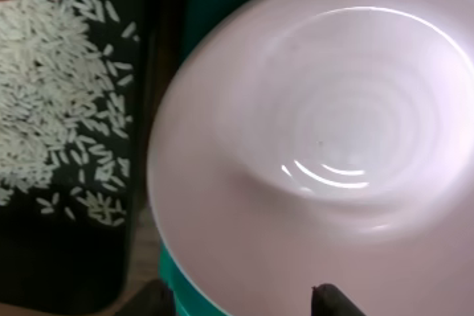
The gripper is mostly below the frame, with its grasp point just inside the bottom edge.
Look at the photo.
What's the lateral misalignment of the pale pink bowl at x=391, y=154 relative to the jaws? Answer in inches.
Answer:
right: 2.1 inches
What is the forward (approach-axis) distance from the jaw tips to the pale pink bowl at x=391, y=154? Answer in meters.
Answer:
about 0.069 meters
